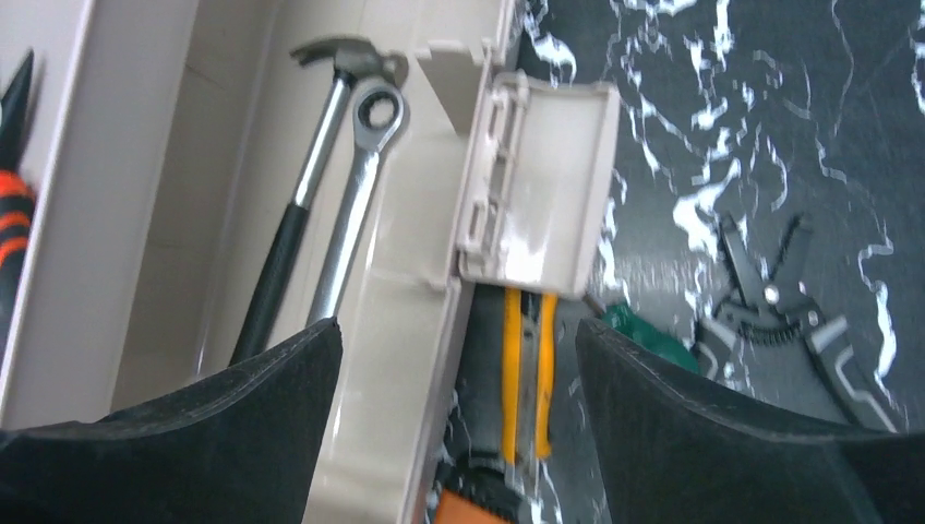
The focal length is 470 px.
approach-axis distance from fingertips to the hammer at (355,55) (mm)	225
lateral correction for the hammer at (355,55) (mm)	left by 61
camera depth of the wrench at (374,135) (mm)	310
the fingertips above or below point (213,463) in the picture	above
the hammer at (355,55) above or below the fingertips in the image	above
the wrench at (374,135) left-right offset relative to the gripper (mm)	left by 48
